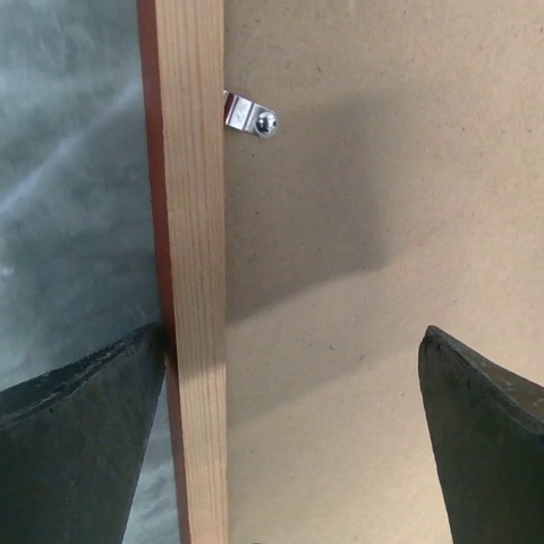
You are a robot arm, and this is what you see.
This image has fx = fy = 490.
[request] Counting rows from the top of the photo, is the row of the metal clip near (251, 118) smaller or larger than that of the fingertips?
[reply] The row number is smaller for the metal clip near (251, 118).
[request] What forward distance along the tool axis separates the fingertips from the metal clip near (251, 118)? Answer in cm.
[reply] Looking down the gripper's axis, the fingertips are behind the metal clip near (251, 118) by 3.4 centimeters.
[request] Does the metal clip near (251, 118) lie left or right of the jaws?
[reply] The lateral correction needed for the metal clip near (251, 118) is to the left.
